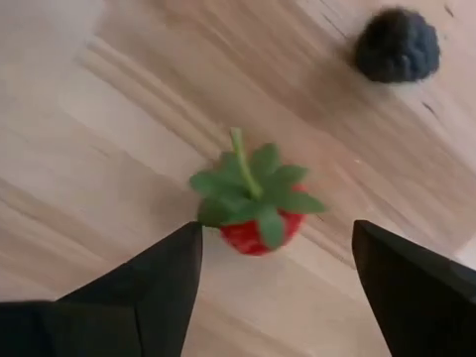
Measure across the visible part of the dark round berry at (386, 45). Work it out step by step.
True span ≈ 2.5 cm
Opposite edges: (354, 45), (438, 45)
Span in the image = 438 − 354 = 84 px
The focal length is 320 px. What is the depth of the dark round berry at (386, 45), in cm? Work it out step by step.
Distance = focal length × true span ÷ span in the image = 320 × 2.5 ÷ 84 = 9.5 cm
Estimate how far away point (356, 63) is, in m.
0.107
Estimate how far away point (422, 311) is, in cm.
6.9
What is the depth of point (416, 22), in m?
0.093
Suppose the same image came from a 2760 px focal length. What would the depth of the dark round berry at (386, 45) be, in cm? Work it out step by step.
Distance = focal length × true span ÷ span in the image = 2760 × 2.5 ÷ 84 = 82.1 cm
